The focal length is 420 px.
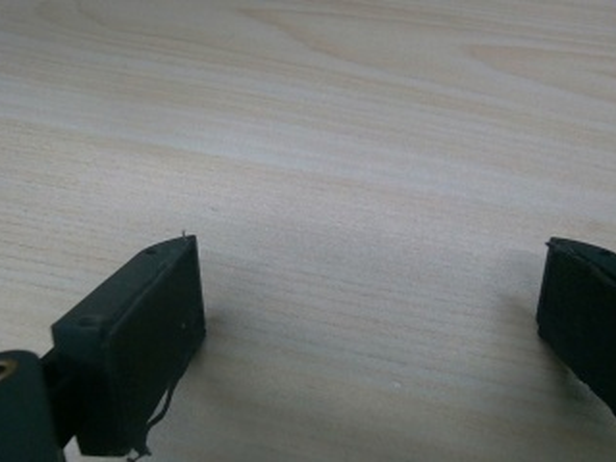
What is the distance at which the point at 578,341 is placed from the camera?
0.248ft

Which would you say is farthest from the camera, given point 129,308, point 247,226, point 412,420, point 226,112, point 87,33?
point 87,33

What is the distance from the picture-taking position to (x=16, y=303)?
4.33 inches

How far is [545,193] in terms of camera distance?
4.60 inches

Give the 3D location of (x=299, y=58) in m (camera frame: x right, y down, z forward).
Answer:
(-0.003, -0.061, 0.149)

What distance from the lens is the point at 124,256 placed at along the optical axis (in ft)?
0.376

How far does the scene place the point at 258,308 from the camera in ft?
0.347

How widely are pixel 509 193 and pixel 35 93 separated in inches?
6.20

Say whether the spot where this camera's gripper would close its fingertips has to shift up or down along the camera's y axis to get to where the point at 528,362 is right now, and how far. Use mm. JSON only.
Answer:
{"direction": "down", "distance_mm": 25}

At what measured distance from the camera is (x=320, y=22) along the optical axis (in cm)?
15.9

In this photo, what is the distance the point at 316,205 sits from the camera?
119mm

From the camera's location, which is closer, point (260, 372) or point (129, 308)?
point (129, 308)

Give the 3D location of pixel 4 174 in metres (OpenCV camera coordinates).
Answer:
(-0.091, -0.017, 0.131)

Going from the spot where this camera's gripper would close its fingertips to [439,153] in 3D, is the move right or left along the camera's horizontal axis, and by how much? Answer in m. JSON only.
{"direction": "right", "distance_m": 0.025}

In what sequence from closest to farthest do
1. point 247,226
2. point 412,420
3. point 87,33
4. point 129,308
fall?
1. point 129,308
2. point 412,420
3. point 247,226
4. point 87,33

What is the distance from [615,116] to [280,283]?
0.121m

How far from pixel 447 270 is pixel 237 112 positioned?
83 mm

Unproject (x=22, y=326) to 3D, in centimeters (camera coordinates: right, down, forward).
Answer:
(-7.0, 2.4, 10.7)

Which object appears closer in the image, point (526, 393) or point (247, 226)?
point (526, 393)

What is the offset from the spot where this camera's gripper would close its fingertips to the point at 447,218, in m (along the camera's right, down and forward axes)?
(0.023, -0.010, 0.003)

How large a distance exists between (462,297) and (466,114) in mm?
63

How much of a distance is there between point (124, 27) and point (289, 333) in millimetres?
135

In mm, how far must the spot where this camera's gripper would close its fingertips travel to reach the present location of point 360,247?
3

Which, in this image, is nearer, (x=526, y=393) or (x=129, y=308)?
(x=129, y=308)

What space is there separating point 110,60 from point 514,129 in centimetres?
14.1

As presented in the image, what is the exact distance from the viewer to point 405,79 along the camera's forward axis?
0.142 meters

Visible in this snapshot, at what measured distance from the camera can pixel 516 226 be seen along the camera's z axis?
112 millimetres
